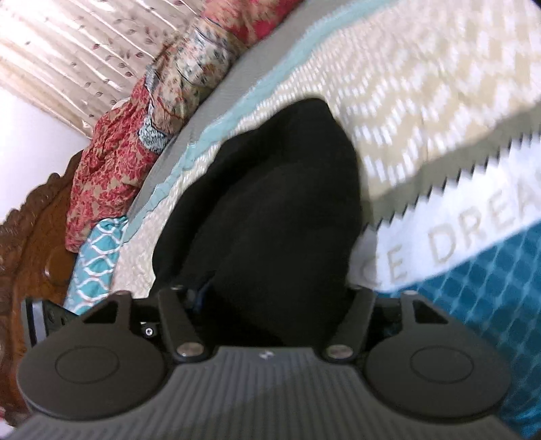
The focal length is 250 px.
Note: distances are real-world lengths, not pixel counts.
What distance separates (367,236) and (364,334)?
8.3 centimetres

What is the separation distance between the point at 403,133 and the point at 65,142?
68.83 inches

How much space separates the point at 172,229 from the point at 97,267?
74.8 cm

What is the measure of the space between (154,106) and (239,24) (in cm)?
33.1

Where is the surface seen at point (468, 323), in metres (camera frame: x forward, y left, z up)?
(0.079, -0.089, -0.046)

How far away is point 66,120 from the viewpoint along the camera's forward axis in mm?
1131

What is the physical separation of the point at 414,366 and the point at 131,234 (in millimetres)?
759

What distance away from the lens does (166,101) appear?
57.5 cm

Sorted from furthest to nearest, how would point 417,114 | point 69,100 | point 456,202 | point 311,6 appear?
1. point 69,100
2. point 311,6
3. point 417,114
4. point 456,202

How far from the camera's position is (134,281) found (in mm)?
431

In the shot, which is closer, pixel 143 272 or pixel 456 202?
pixel 456 202

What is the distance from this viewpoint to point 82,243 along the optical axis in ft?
2.85

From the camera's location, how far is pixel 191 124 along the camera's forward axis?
23.07 inches

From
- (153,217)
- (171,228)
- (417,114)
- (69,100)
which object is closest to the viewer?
(417,114)

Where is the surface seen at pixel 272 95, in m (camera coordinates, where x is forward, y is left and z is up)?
(0.321, -0.005, 0.172)

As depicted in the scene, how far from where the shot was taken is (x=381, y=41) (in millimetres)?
188

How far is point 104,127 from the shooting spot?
97.5 centimetres

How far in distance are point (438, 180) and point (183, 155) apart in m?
0.51

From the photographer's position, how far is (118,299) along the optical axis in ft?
0.25

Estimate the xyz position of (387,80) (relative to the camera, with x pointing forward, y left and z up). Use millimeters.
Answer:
(164, -94, 111)

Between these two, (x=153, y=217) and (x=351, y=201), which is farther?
(x=153, y=217)

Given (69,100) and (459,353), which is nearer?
(459,353)

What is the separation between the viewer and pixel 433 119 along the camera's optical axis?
0.12 metres
